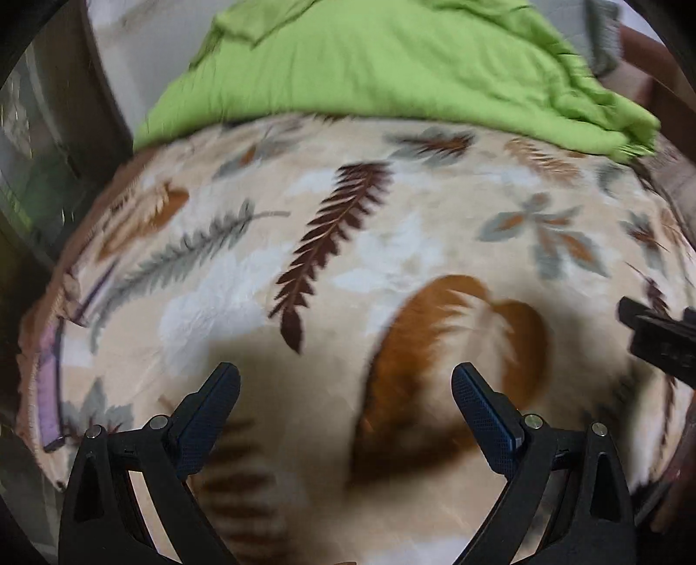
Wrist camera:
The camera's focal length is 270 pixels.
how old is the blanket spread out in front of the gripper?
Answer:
i can't tell its age from a photo.
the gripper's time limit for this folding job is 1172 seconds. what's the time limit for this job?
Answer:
1172 seconds
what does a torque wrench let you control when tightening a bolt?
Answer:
how much turning force you apply
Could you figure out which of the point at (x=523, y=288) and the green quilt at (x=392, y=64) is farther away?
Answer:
Between the point at (x=523, y=288) and the green quilt at (x=392, y=64), the more distant from the lens is the green quilt at (x=392, y=64).
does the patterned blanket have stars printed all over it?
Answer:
no, it has leaves on it
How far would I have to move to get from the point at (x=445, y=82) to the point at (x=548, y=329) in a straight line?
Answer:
A straight line from the point at (x=445, y=82) to the point at (x=548, y=329) would be 0.455 m long.
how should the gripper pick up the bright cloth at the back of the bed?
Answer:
pinch a loose fold near its edge and lift slowly so it doesn't snag.
